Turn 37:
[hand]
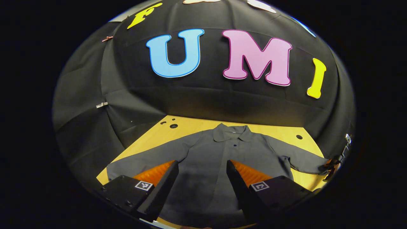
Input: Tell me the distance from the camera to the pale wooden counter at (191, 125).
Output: Roughly 63.6 centimetres.
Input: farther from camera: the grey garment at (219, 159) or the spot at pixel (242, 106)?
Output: Looks like the spot at pixel (242, 106).
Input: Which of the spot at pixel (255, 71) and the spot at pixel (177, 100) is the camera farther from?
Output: That would be the spot at pixel (177, 100).
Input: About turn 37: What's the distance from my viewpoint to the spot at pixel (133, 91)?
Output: Roughly 61.5 centimetres.
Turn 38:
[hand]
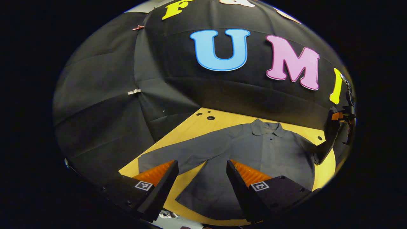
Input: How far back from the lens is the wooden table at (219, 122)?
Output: Its depth is about 61.8 centimetres.
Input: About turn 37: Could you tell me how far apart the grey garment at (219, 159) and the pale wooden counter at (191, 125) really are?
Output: Looks like 32.5 centimetres.
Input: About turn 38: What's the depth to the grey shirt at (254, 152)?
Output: Depth: 37.1 centimetres.
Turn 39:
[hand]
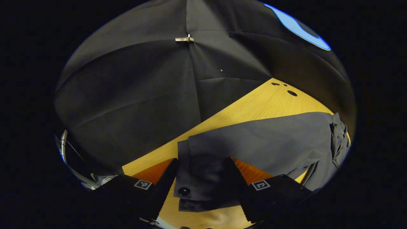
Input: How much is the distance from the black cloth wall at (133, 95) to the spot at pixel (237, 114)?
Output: 44.7 centimetres
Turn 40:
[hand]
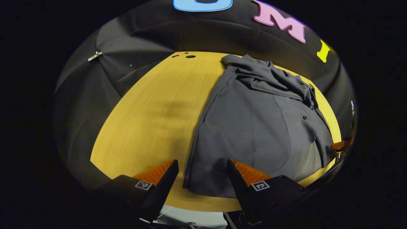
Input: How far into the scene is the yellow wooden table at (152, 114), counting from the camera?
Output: About 21.5 centimetres.
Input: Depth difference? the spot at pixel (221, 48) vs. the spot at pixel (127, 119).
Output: Something like 25.4 centimetres.
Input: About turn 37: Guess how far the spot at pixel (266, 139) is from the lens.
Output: About 44.3 centimetres.
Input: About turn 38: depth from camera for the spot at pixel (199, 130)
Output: Depth: 54.7 centimetres.
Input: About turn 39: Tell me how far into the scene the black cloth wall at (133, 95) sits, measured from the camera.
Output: It's about 38.7 centimetres away.
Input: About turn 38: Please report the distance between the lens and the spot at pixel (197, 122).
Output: It's about 62.2 centimetres away.
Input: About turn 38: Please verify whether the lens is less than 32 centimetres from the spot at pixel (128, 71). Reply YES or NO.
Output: NO
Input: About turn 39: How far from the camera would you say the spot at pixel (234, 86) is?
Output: Around 54.2 centimetres.
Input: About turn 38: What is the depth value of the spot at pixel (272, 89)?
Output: Somewhere near 45.1 centimetres.
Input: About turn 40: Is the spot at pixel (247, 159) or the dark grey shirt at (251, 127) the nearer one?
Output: It looks like the spot at pixel (247, 159) is nearer.
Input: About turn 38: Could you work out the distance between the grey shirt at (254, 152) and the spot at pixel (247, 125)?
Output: I'd say 22.5 centimetres.
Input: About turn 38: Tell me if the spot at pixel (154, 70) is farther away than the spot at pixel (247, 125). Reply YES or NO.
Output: YES
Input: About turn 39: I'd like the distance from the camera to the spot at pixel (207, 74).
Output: About 50.2 centimetres.
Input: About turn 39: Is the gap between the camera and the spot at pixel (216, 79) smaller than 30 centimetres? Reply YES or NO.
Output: NO
